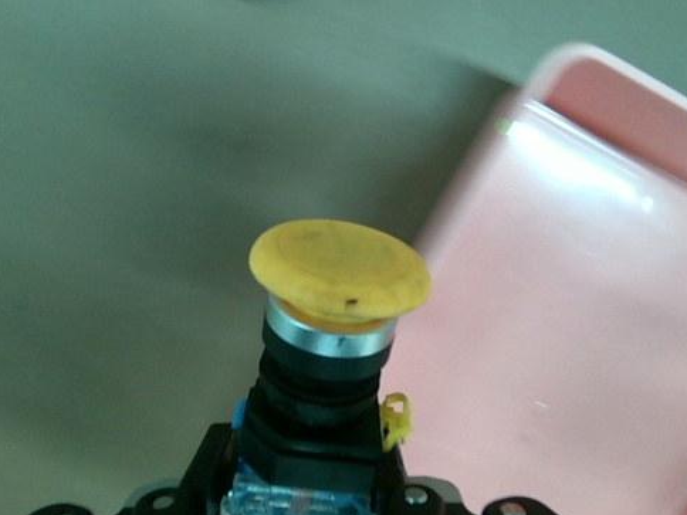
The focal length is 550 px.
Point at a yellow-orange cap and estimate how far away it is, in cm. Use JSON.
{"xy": [349, 275], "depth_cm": 12.5}
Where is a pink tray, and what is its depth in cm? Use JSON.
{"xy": [592, 365], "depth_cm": 31.8}
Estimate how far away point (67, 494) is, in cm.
37.9
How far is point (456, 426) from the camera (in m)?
0.34
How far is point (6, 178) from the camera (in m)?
0.32
